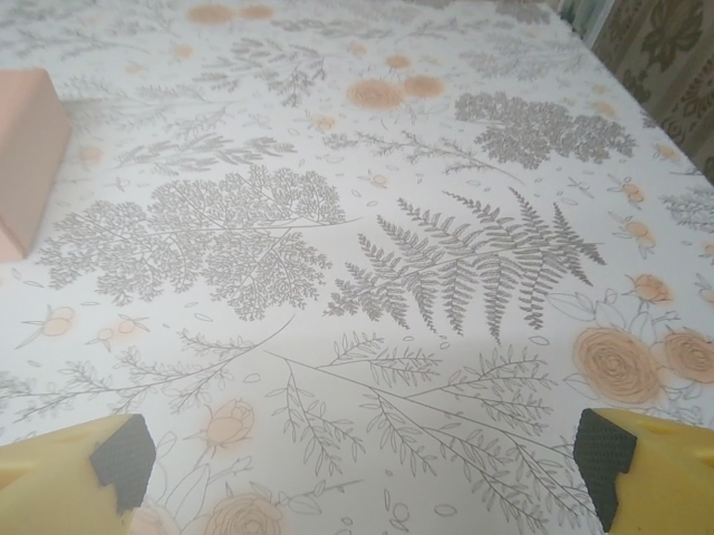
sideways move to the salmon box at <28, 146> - 17 centimeters to the left
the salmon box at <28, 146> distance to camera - 22 centimeters
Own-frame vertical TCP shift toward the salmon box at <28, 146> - Up
